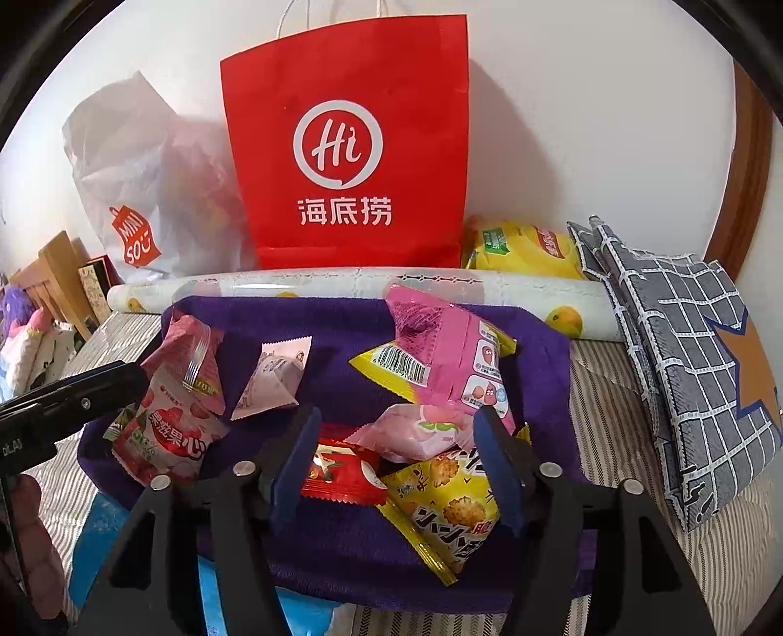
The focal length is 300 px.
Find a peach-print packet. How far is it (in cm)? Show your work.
Location: (416, 432)
Endpoints: (410, 403), (410, 463)
Size in pixels = 463 - 403 = 60 px
Actual size ≈ 3.1 cm
Depth = focal length * actual size / size in pixels = 300 * 3.1 / 60 = 15.5 cm
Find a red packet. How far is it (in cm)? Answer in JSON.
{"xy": [343, 477], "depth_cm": 13.5}
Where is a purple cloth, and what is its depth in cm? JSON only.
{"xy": [343, 337], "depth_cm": 24.7}
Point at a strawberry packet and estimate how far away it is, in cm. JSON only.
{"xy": [166, 441], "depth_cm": 13.5}
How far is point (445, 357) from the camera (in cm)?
16.9
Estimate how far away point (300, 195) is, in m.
0.26
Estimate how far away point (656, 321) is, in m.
0.17
